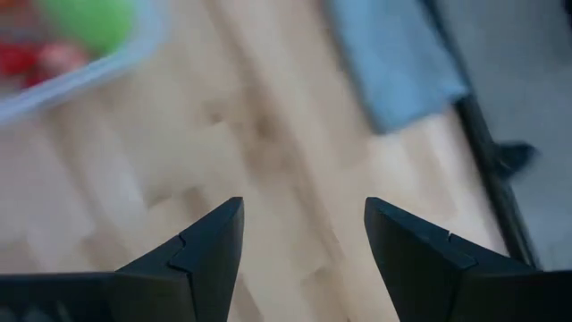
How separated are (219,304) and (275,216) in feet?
0.69

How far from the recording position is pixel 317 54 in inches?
12.29

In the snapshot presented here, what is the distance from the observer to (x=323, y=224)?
301 millimetres

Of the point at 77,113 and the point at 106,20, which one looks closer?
the point at 106,20

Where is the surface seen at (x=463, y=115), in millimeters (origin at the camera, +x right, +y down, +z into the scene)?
(228, -56, 368)

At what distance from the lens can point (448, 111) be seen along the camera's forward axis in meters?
0.37

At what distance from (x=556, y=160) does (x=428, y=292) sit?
49.0cm

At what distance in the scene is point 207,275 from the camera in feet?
0.22

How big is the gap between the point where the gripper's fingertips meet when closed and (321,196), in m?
0.20

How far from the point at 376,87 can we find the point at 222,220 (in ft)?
0.93

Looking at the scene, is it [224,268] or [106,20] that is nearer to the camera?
[224,268]

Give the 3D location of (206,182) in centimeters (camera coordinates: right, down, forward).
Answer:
(-7.0, 2.1, 26.6)

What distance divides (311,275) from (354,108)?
182 mm

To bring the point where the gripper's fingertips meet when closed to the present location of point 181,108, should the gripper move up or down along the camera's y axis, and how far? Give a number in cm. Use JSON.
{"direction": "up", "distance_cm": 6.5}

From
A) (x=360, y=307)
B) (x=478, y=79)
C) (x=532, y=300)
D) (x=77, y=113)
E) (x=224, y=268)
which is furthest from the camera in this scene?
(x=478, y=79)

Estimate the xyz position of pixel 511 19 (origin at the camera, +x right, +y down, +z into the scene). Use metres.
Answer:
(0.321, -0.198, 0.405)

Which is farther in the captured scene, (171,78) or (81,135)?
(171,78)

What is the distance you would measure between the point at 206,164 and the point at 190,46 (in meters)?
0.11

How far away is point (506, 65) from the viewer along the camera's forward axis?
15.53 inches

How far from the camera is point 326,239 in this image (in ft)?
0.99

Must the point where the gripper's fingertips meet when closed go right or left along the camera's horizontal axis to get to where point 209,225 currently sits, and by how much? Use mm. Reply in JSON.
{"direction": "left", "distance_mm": 31}

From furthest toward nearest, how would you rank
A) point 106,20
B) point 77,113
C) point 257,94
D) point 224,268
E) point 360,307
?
point 360,307 > point 257,94 > point 77,113 > point 106,20 > point 224,268

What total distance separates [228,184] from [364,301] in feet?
0.63

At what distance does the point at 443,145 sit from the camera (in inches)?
14.31

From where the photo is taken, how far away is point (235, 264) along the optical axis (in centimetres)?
9.2

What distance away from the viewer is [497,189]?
1.181 ft

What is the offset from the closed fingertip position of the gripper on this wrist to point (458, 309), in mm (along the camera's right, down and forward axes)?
(26, 13, -48)
